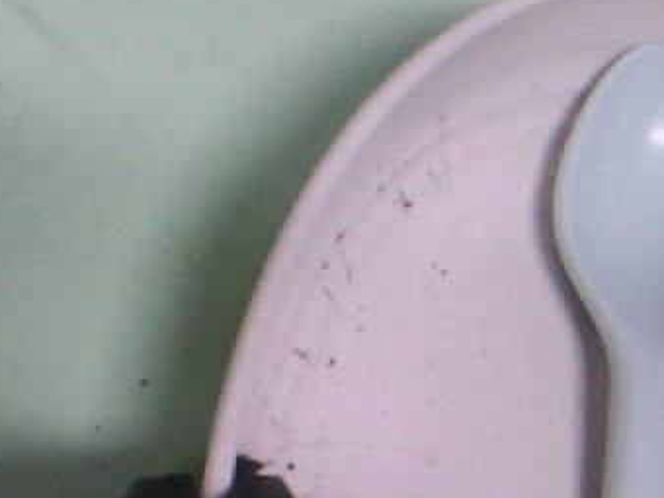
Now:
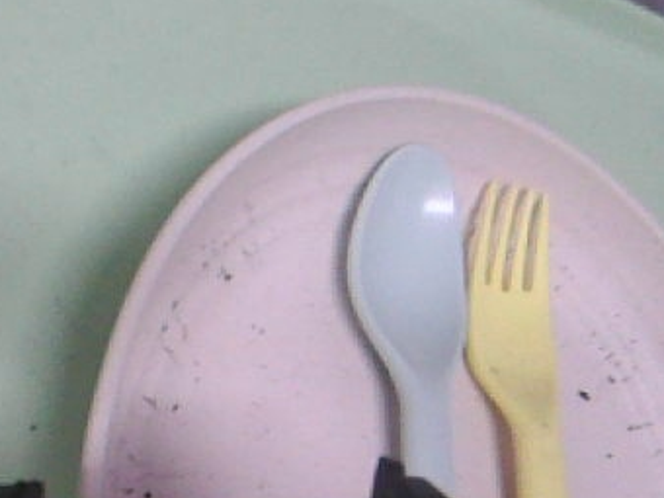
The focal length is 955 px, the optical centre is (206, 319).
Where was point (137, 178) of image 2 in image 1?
[274, 83]
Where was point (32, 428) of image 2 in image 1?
[147, 383]
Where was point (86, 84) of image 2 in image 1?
out of view
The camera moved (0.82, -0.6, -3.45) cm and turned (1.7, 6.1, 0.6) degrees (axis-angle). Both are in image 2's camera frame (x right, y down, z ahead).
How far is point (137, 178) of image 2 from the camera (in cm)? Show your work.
Same point in image 1: (274, 83)
Lens distortion: small
Corrected for the turn = (274, 83) rotated by (-1.7, -6.1, -0.6) degrees = (170, 113)
Parallax in y = 113 - 178 = -65 px
Pixels from centre = 113 - 319 = -206 px
Depth = (focal length · move down - pixels from centre · move ahead) / parallax = (955 · (-0.6) - (-206) · (-3.45)) / (-65) = (-573 - 710.7) / (-65) = -1283.7 / (-65) = 19.7 cm
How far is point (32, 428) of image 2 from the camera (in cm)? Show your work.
Same point in image 1: (147, 383)
Lens distortion: small
Corrected for the turn = (147, 383) rotated by (-1.7, -6.1, -0.6) degrees = (44, 414)
Parallax in y = 414 - 428 = -14 px
Pixels from centre = 414 - 319 = 95 px
Depth = (focal length · move down - pixels from centre · move ahead) / parallax = (955 · (-0.6) - 95 · (-3.45)) / (-14) = (-573 - (-327.75)) / (-14) = -245.25 / (-14) = 17.5 cm
